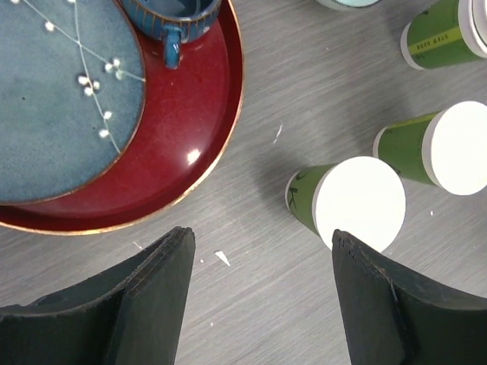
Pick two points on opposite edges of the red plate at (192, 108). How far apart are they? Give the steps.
Real span ~ 24.7 cm
Edges: (62, 234), (238, 27)
Apparent span = sqrt((238 - 62)**2 + (234 - 27)**2) = 272 px
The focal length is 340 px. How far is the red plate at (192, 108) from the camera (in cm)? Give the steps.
Depth = focal length * real span / apparent span = 340 * 24.7 / 272 = 30.9 cm
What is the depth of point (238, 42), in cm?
32.5
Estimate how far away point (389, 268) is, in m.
0.096
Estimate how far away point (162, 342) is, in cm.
10.5
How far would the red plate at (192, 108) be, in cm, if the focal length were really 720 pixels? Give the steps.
Depth = focal length * real span / apparent span = 720 * 24.7 / 272 = 65.4 cm
